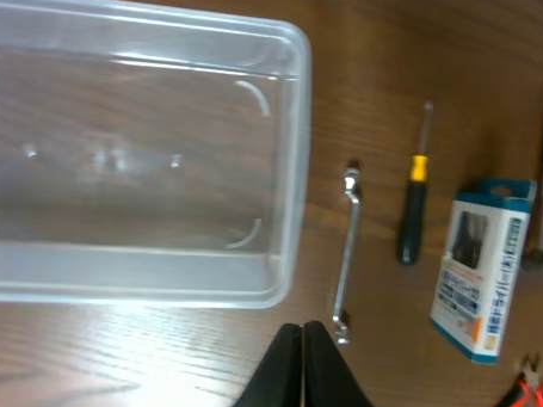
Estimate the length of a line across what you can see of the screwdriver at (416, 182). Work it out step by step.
Real size ≈ 15.1 cm
Edges: (406, 264), (428, 101)
Apparent size = √((428 - 406)² + (264 - 101)²) = 164 px
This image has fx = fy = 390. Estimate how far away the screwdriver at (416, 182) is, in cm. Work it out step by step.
Depth = focal length · real size / apparent size = 390 · 15.1 / 164 = 35.9 cm
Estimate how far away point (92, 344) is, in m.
0.348
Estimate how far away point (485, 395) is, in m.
0.392
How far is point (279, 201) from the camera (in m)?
0.351
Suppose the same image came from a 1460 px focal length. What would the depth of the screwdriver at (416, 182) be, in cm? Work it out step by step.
Depth = focal length · real size / apparent size = 1460 · 15.1 / 164 = 134.4 cm
